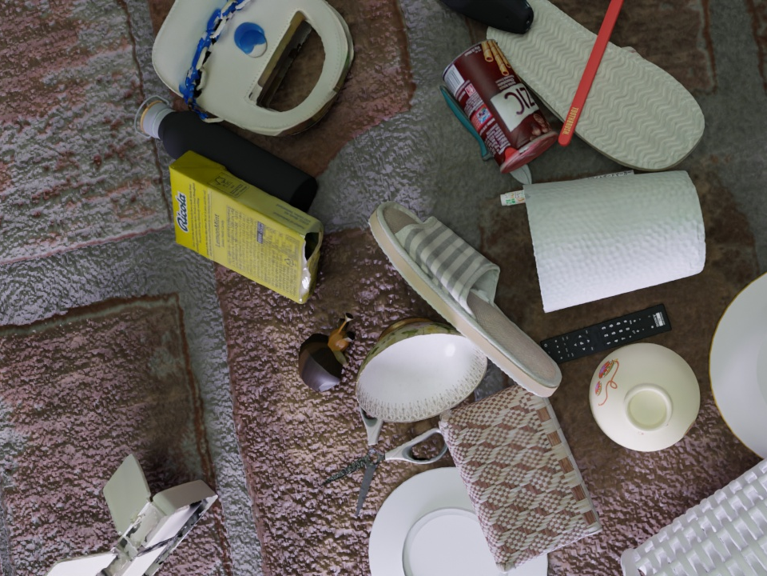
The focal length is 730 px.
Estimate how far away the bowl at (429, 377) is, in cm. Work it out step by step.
Edge pixels: (358, 370), (486, 370)
Physical size across the view ~ 13.9 cm
Size in the image = 486 - 358 = 128 px
Depth = focal length * physical size / size in the image = 730 * 13.9 / 128 = 79.3 cm
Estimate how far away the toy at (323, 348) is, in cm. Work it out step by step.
Edge pixels: (345, 313), (320, 392)
Physical size across the view ~ 9.4 cm
Size in the image = sqrt((345 - 320)**2 + (392 - 313)**2) = 83 px
Depth = focal length * physical size / size in the image = 730 * 9.4 / 83 = 82.7 cm
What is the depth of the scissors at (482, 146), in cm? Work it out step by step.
Edge pixels: (439, 90), (531, 181)
Physical size across the view ~ 14.4 cm
Size in the image = sqrt((531 - 439)**2 + (181 - 90)**2) = 129 px
Depth = focal length * physical size / size in the image = 730 * 14.4 / 129 = 81.5 cm
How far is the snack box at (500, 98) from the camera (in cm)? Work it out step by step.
Edge pixels: (459, 55), (533, 159)
Physical size across the view ~ 13.4 cm
Size in the image = sqrt((533 - 459)**2 + (159 - 55)**2) = 128 px
Depth = focal length * physical size / size in the image = 730 * 13.4 / 128 = 76.4 cm
